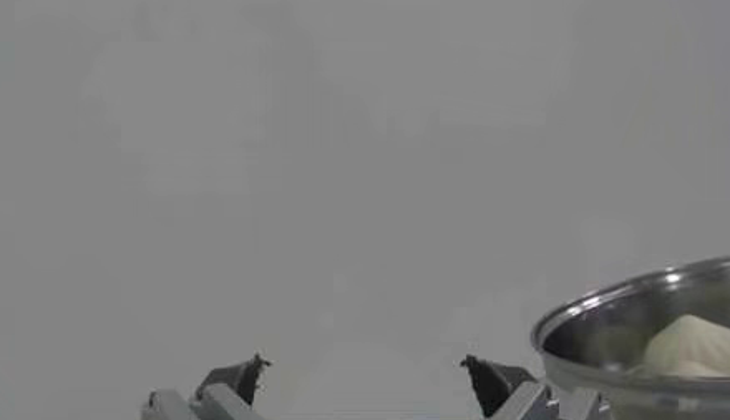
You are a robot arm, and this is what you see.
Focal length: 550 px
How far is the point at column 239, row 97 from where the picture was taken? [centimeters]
63.3
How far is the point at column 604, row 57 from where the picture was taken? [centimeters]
65.2
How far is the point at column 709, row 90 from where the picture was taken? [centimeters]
65.7
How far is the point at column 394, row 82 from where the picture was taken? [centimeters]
64.2
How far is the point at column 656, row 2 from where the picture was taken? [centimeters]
65.6
